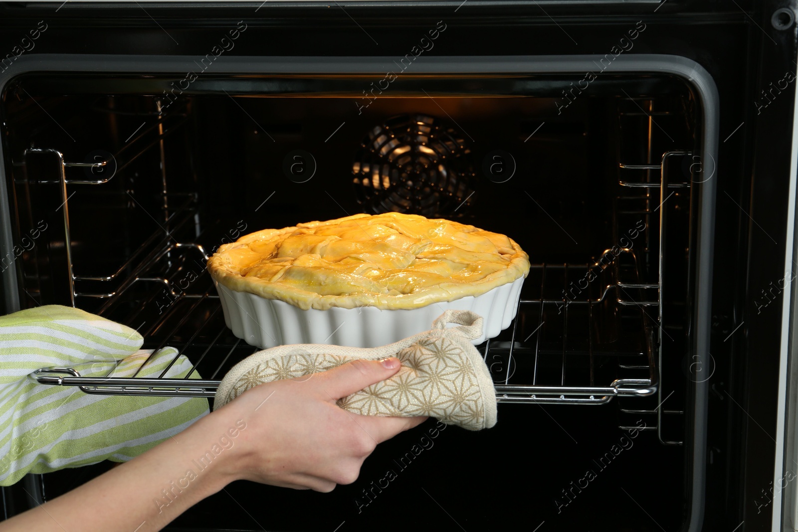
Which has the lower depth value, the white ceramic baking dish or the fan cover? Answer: the white ceramic baking dish
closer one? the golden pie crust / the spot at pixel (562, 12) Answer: the spot at pixel (562, 12)
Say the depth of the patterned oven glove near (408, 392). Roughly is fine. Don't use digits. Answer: ninety-one centimetres
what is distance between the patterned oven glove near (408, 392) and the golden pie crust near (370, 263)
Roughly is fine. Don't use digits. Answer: seventeen centimetres
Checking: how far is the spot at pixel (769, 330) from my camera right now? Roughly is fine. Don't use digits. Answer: ninety-two centimetres
